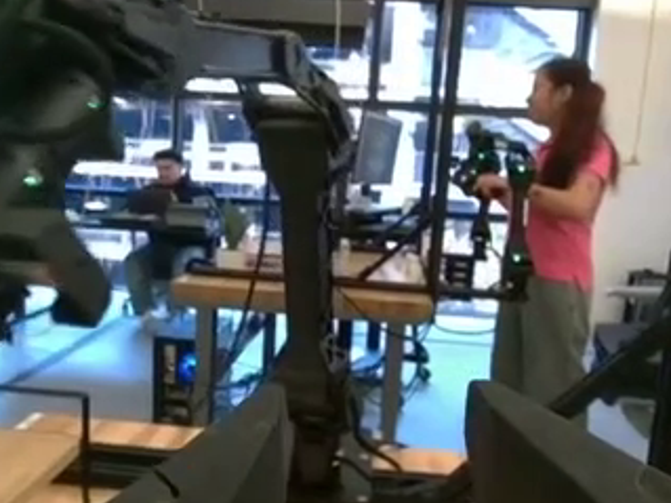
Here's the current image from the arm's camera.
- Can you tell if the surface at 350,413 is more than 0.5m away from the camera?
a) Yes
b) No
- a
- Who is nearer to the camera, the surface at 217,291 or the surface at 5,24?
a) the surface at 5,24
b) the surface at 217,291
- a
- Estimate depth: the surface at 381,53.
a) 4.30m
b) 7.24m
- a
- So how far away from us is the surface at 407,30 in this picture?
a) 10.34m
b) 6.66m
c) 4.29m
- c
- Estimate how far from the lens the surface at 640,192 is.
a) 4.32m
b) 7.76m
c) 25.00m
d) 13.93m
- a
- quick q: the surface at 152,81 under 0.68m from the cam?
a) Yes
b) No
- a
